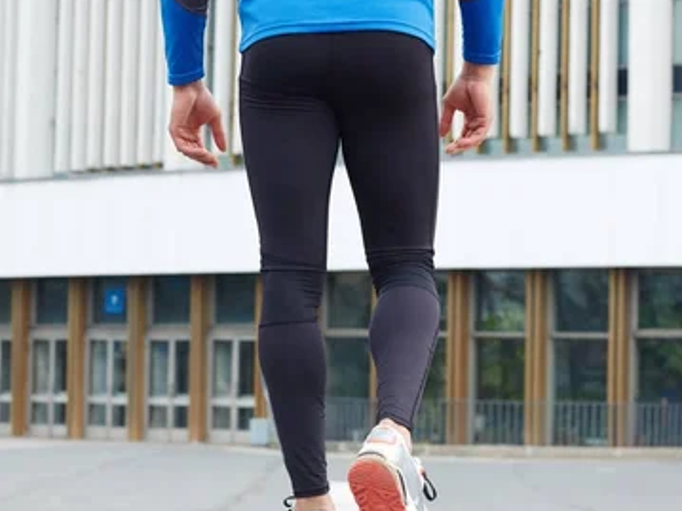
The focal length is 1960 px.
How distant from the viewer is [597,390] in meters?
34.1

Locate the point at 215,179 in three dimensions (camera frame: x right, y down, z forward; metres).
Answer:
(-2.41, -1.46, 37.72)

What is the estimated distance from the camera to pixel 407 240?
4197 millimetres

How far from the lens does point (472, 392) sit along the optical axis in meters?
35.1

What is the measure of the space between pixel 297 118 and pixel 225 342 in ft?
113

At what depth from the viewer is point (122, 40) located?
41.0 m

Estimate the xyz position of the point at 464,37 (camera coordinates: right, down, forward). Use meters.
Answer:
(0.27, -0.48, 4.32)

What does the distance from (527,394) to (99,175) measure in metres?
10.5

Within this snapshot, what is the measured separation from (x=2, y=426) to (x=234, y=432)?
624 cm

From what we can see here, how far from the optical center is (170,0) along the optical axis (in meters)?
4.33

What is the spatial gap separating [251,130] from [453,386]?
3106 centimetres

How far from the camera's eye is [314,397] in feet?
13.9

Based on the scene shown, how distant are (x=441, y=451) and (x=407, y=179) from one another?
94.4 feet

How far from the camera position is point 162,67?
41381 millimetres

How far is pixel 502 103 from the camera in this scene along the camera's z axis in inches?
1416

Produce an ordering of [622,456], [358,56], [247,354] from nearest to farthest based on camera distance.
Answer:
[358,56] < [622,456] < [247,354]

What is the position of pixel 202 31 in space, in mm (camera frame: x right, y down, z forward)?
(-305, -494, 4336)

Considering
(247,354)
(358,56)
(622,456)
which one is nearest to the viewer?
(358,56)

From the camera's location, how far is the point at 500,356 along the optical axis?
1377 inches

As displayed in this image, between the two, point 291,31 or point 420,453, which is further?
point 420,453

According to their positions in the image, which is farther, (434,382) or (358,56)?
(434,382)

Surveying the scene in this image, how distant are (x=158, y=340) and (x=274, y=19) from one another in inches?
1403
